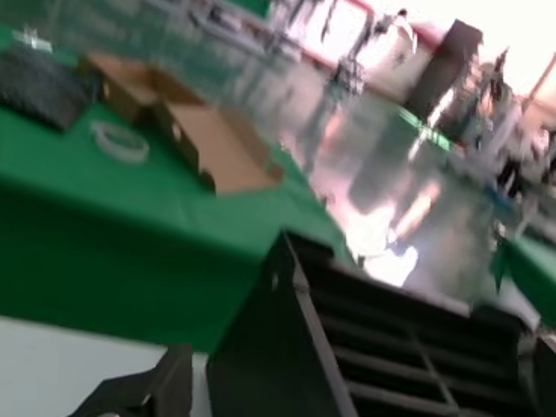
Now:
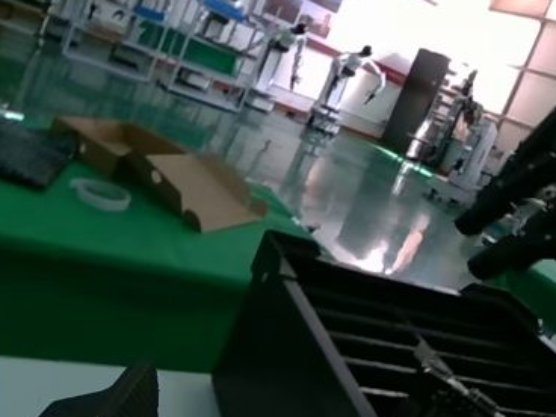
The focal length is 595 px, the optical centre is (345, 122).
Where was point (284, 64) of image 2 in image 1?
[318, 13]
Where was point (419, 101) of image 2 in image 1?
[447, 70]
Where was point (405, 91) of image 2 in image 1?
[435, 59]
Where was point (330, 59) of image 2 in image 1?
[364, 15]
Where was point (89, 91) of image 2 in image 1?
[122, 16]
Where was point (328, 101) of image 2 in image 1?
[356, 58]
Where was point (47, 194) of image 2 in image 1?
[66, 137]
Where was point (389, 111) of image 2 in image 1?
[416, 76]
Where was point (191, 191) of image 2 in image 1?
[209, 150]
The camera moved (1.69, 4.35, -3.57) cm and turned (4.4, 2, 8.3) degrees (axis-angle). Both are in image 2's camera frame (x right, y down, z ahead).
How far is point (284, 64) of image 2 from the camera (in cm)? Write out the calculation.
Same point in image 1: (318, 13)
Lens distortion: small
Corrected for the turn = (318, 13) rotated by (-4.4, -2, -8.3) degrees = (286, 66)
Disparity in x = 286 − 284 = 2 px, too small to triangulate
Estimated depth ≈ 797.4 cm
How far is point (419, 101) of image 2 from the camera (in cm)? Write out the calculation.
Same point in image 1: (447, 70)
Lens distortion: small
Corrected for the turn = (447, 70) rotated by (-4.4, -2, -8.3) degrees = (420, 103)
Disparity in y = 103 − 101 = 2 px, too small to triangulate
Estimated depth ≈ 823.7 cm
